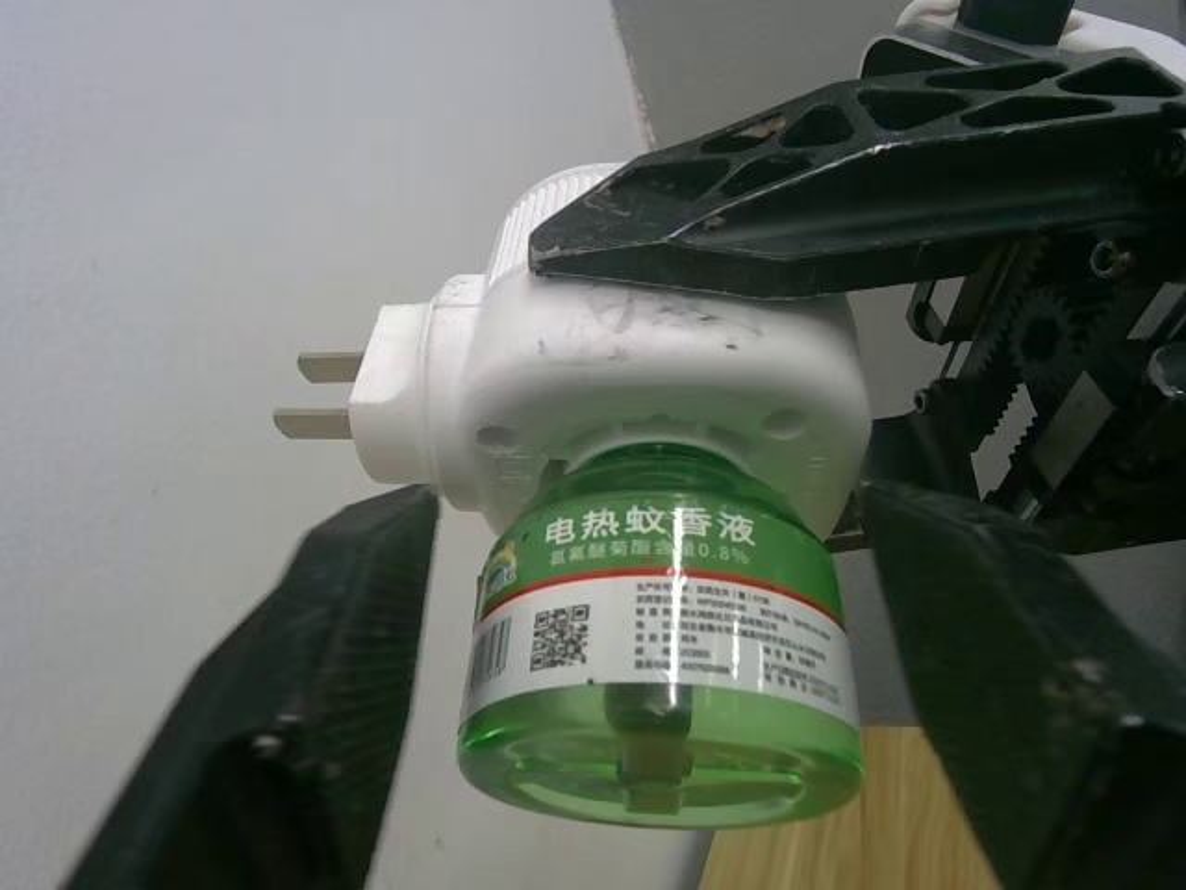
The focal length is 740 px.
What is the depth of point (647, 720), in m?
0.069
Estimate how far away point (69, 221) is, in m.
0.263
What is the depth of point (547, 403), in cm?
8.7
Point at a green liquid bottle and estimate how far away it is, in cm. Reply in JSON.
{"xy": [660, 668], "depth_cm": 7.0}
